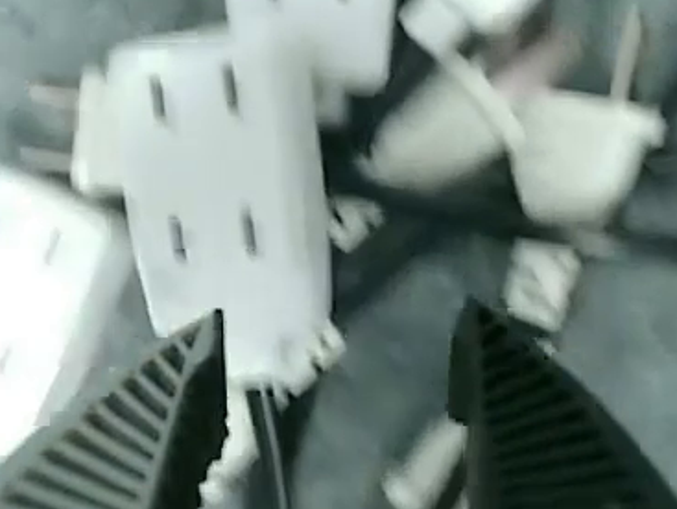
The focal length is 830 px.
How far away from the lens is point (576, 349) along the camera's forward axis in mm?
154

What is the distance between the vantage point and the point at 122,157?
0.152m

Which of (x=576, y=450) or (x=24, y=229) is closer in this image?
(x=576, y=450)

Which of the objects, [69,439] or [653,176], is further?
[653,176]

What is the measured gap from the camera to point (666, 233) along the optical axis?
14.6 cm

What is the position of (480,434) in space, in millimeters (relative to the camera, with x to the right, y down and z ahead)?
(17, 21, 100)

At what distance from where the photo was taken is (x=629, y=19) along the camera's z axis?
14.1 cm

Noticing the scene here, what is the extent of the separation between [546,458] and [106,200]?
3.98 inches

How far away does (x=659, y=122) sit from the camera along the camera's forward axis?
0.142 meters

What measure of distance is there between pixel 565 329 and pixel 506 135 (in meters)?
0.037

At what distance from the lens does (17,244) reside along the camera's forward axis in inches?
6.18

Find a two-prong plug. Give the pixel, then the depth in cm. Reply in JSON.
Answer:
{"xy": [581, 146], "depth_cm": 14.3}

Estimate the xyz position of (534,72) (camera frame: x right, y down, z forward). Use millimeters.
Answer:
(34, -31, 142)

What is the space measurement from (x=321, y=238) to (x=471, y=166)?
0.030m

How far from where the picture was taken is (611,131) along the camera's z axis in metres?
0.142

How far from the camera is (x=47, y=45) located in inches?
6.33
